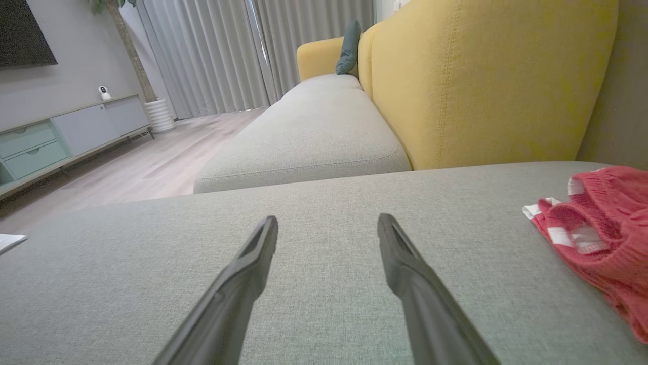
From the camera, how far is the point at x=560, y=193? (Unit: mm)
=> approximately 284mm
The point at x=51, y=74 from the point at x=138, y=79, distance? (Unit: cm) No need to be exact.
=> approximately 89cm
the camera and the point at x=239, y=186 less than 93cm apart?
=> yes
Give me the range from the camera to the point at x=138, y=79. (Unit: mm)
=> approximately 2843mm
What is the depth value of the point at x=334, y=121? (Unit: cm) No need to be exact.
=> approximately 77cm
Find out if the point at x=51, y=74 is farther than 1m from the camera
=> yes
